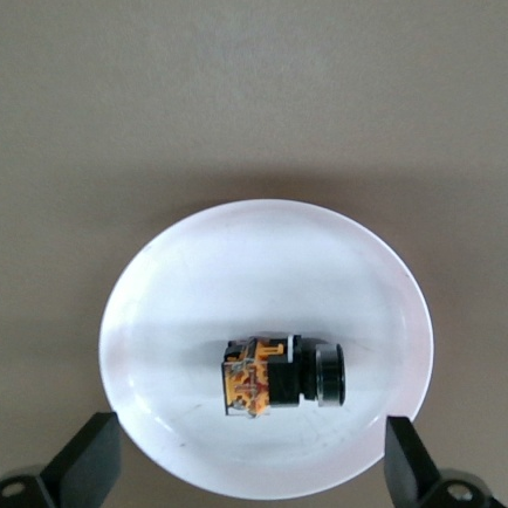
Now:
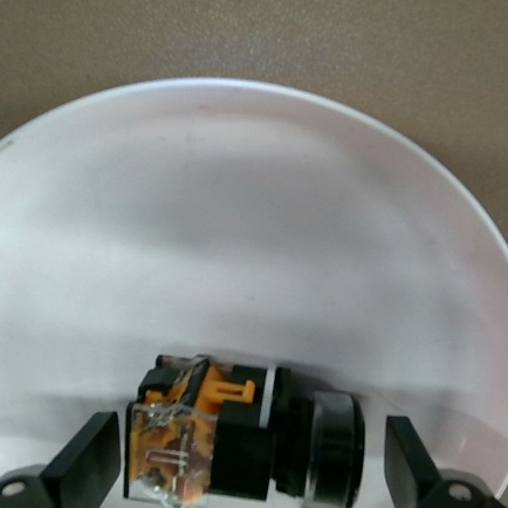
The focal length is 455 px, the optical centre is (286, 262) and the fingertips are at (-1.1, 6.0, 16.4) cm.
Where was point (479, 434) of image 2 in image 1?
[411, 350]
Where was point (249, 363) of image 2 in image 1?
[278, 337]
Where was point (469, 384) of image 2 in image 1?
[400, 324]
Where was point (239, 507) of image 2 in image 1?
[285, 411]
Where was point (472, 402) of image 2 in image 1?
[403, 333]
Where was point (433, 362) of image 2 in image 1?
[378, 317]
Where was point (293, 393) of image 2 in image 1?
[303, 346]
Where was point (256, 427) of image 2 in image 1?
[286, 362]
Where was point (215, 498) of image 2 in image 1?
[273, 407]
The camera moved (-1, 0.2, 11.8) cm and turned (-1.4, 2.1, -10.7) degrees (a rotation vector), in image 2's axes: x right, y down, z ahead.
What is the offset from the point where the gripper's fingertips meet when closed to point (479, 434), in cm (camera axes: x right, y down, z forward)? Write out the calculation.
Match in image 1: (411, 350)
Lens distortion: small
Corrected for the turn = (411, 350) rotated by (1.4, -2.1, 10.7) degrees = (376, 358)
Shift in x = 376 - 479 = -103 px
Pixels from centre = 376 - 286 = 90 px
Depth = (focal length · move right - pixels from centre · move ahead) / shift = (455 · (-1) - 90 · 11.8) / (-103) = (-455 - 1062) / (-103) = -1517 / (-103) = 14.7 cm
Right of the camera ≈ 6.4 cm
Down from the camera ≈ 5.7 cm
From the fingertips = (right, down, depth) - fingertips = (6.4, 5.7, 14.7) - (-1.1, 6.0, 16.4) = (7.5, -0.3, -1.7) cm
Between the fingers? no
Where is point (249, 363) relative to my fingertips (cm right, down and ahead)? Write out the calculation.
Match in image 1: (278, 337)
Lens distortion: small
Corrected for the turn = (278, 337) rotated by (1.4, -2.1, 10.7) degrees = (249, 321)
Shift in y = 321 - 363 = -42 px
Pixels from centre = 321 - 262 = 59 px
Depth = (focal length · move down - pixels from centre · move ahead) / shift = (455 · 0.2 - 59 · 11.8) / (-42) = (91 - 696.2) / (-42) = -605.2 / (-42) = 14.4 cm
Right of the camera = (x - centre x) · depth / focal length = (249 - 286) · 14.4 / 455 = -1.2 cm
Down from the camera = (y - centre y) · depth / focal length = (363 - 262) · 14.4 / 455 = 3.2 cm
From the fingertips = (right, down, depth) - fingertips = (-1.2, 3.2, 14.4) - (-1.1, 6.0, 16.4) = (-0.1, -2.8, -2.0) cm
Between the fingers? no
